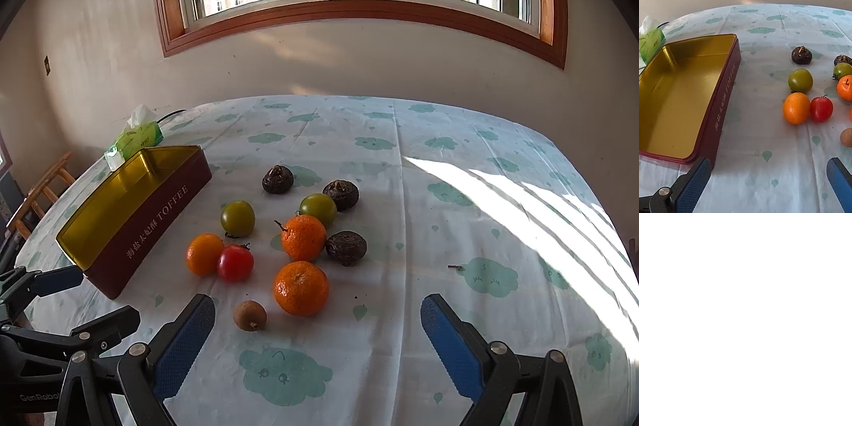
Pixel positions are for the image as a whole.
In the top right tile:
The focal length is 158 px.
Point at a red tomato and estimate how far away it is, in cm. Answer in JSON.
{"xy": [821, 109], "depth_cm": 19.1}
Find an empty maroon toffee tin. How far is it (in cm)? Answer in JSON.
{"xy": [727, 95], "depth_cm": 22.0}
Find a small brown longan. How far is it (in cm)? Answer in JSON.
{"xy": [849, 137], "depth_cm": 17.1}
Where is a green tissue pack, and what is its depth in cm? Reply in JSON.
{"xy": [644, 46], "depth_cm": 29.4}
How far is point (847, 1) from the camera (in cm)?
59.5
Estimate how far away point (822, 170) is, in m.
0.17
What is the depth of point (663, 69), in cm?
27.3
